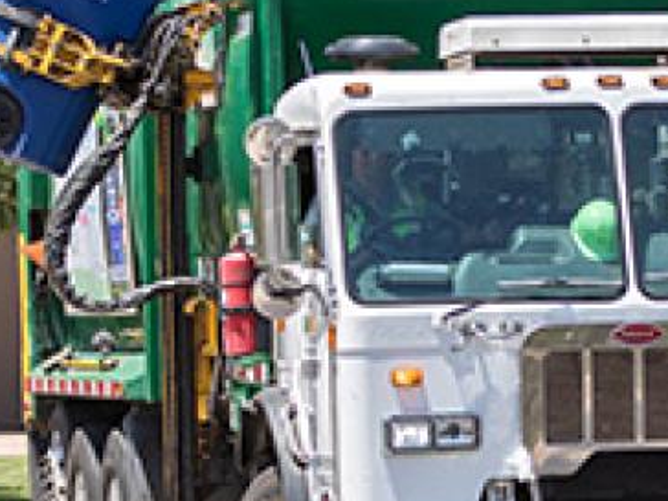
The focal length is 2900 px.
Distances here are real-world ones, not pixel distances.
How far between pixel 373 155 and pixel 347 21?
1.71 m

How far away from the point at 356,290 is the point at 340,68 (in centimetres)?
206

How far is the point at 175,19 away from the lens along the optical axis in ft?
45.4

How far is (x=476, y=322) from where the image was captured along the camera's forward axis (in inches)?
454

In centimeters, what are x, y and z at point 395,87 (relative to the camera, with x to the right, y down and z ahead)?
(25, -67, 1189)

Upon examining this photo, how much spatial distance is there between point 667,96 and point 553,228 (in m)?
0.75

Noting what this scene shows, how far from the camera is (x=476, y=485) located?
37.9 ft

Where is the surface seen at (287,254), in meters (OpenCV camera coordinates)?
(-0.19, 0.01, 12.01)

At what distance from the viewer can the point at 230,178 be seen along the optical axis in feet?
44.7

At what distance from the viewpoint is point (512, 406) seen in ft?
38.0

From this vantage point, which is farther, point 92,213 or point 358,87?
point 92,213

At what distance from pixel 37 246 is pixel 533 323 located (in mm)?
6796

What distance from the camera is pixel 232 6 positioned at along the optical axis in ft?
44.8

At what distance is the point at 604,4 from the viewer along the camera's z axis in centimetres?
1381

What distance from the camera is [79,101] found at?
14363 millimetres

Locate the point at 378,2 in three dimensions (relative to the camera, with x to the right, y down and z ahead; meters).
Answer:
(0.21, -1.15, 13.42)

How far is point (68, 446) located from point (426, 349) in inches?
227

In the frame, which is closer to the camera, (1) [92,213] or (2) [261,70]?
(2) [261,70]

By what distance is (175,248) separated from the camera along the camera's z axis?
14.2 m

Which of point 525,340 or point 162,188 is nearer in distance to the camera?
point 525,340

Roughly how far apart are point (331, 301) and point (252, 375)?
1.49 meters

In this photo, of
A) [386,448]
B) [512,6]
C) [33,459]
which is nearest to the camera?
[386,448]

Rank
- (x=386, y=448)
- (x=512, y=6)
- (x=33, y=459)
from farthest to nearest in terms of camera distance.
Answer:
(x=33, y=459), (x=512, y=6), (x=386, y=448)
